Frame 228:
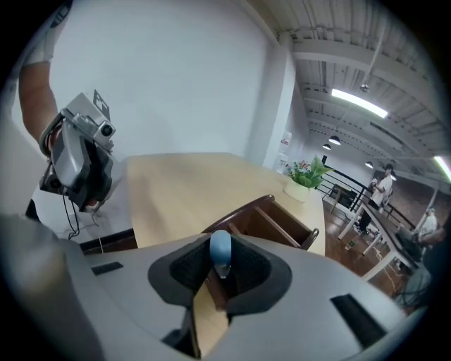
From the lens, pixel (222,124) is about 94.1 centimeters away.
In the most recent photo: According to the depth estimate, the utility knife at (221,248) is 8.6 centimeters from the camera.
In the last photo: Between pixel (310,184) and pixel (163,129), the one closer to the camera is pixel (310,184).
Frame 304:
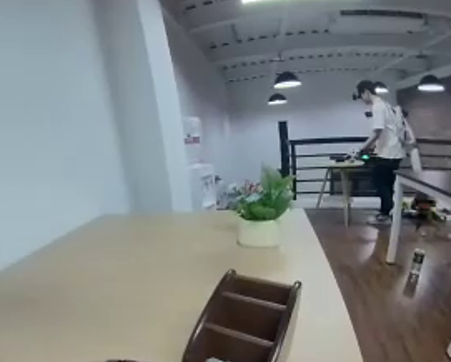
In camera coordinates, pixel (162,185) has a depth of 153.8 centimeters.
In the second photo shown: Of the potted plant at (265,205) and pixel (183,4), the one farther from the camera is pixel (183,4).
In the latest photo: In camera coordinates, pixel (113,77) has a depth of 136.2 centimeters.
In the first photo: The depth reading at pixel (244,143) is 113.7 centimeters.
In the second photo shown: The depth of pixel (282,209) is 70.1 centimeters.
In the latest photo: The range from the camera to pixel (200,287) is 51.9 centimeters.
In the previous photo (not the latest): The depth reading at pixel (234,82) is 84.4 centimeters.
